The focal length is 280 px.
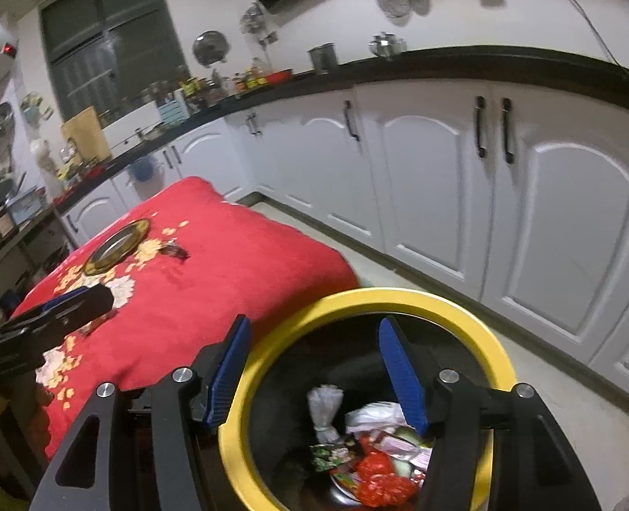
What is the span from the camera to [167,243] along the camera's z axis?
1.375 feet

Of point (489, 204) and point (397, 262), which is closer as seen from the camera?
point (489, 204)

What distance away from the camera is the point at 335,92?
2.301 ft

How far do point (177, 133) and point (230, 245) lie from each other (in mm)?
1493

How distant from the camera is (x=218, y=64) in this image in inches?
69.77

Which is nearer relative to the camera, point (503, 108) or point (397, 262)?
point (503, 108)

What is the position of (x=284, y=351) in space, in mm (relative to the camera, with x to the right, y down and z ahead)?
(-33, 108, 294)

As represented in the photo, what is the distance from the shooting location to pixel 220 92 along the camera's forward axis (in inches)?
71.47

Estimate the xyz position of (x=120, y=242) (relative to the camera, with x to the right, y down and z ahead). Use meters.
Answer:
(-0.455, -0.030, 0.528)

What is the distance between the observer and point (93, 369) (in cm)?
23.0

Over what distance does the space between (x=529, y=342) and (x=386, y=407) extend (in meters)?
0.555

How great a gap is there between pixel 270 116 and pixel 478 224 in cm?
95.7

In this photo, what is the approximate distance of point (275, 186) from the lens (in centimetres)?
151.8

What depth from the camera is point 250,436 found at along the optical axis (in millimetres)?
223

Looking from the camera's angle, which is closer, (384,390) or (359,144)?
(384,390)

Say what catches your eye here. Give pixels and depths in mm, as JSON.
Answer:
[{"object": "knotted white bag", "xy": [325, 412], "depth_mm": 328}, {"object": "yellow-rimmed bin", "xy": [493, 349], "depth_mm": 201}]

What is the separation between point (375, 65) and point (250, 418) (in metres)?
0.693

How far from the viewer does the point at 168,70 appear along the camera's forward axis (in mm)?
1618
